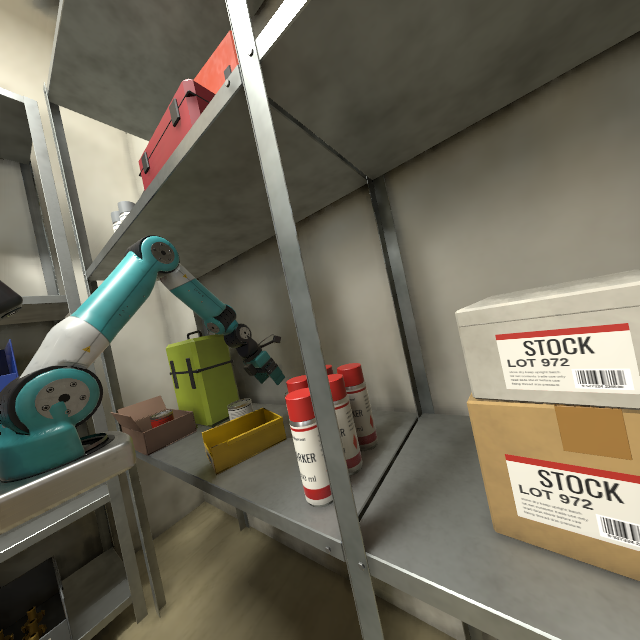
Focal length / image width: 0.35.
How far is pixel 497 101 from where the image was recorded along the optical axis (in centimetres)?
50.2

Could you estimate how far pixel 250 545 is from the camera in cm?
124.1

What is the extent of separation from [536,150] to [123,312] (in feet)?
3.03

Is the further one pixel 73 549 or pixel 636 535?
pixel 73 549

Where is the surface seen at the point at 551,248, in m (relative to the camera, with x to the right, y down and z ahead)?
(0.490, -0.151, 0.518)

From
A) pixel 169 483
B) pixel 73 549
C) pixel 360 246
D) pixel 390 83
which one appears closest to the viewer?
pixel 390 83

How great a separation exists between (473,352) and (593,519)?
0.20 metres

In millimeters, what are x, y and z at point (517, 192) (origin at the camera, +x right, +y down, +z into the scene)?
(435, -281, 538)

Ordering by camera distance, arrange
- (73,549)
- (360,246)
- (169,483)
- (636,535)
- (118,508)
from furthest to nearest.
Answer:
(169,483) → (73,549) → (118,508) → (360,246) → (636,535)

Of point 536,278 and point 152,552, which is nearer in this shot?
point 536,278

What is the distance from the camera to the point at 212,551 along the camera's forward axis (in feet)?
4.11

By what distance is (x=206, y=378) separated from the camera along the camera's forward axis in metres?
0.97

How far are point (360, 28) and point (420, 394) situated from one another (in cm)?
74.9

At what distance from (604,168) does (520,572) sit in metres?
0.68

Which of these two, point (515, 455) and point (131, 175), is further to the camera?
point (131, 175)

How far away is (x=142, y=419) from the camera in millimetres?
1018

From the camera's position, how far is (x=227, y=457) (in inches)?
24.80

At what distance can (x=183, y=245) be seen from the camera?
34.38 inches

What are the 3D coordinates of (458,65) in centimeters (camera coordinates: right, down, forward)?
(22.8, -42.0, 40.3)

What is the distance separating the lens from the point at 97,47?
0.88 metres

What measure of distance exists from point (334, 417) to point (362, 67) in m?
0.52

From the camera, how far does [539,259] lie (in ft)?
1.74

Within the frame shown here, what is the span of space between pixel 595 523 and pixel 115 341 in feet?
6.24
